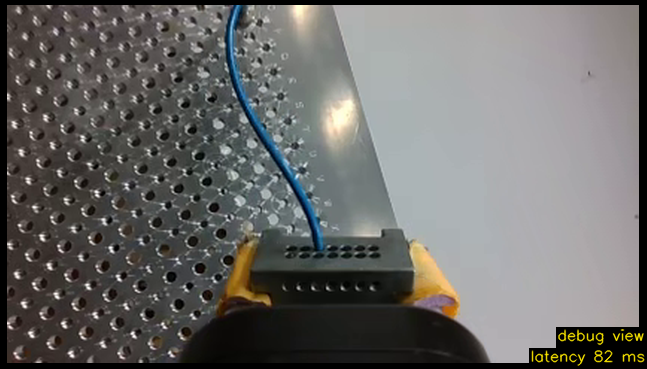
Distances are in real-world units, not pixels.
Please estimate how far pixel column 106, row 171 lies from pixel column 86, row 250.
Going straight from pixel column 106, row 171 to pixel column 86, row 250 covers 56 millimetres.
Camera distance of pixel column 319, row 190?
Pixel column 319, row 190 sits 342 millimetres from the camera.
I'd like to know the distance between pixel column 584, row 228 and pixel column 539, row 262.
Measured in 3D, the distance from pixel column 584, row 228 to pixel column 539, row 262 is 57 millimetres.
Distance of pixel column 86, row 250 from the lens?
Relative to the camera, pixel column 86, row 250 sits at a depth of 306 millimetres.
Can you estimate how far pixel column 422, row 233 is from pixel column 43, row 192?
Measured in 3D, the distance from pixel column 43, row 192 to pixel column 422, row 233 is 278 millimetres.
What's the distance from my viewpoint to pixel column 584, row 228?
From where the picture was taken, pixel column 584, row 228 is about 402 millimetres away.
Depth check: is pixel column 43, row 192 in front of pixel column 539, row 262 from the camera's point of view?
yes
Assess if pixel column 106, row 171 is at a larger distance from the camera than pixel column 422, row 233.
no
